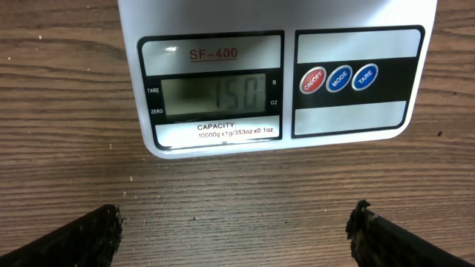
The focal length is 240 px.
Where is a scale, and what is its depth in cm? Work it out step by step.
Pixel: (283, 81)
Edge pixels: (132, 79), (420, 79)
Span in pixels = 420 - 132 = 288 px
True span ≈ 15.2 cm
Depth = focal length * true span / span in pixels = 240 * 15.2 / 288 = 12.7 cm
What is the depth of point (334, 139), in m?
0.139
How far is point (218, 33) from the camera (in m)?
0.112
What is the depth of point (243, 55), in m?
0.117
